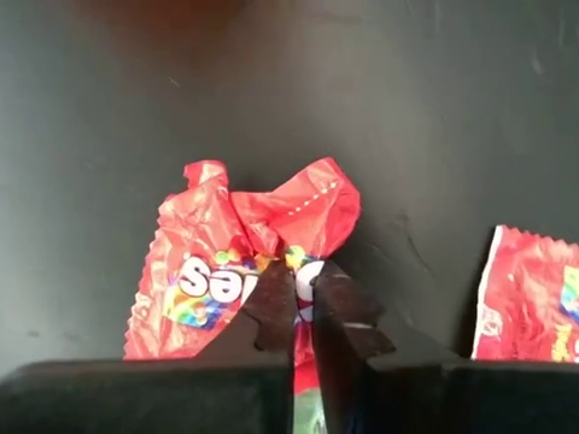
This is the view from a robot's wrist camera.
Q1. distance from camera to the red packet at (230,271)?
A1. about 11.0 cm

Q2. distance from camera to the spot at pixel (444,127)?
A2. about 14.6 cm

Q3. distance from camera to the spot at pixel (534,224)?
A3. about 14.5 cm

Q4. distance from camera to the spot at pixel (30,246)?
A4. about 16.2 cm

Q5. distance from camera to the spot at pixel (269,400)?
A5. about 3.5 cm

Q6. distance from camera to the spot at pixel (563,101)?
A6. about 14.2 cm

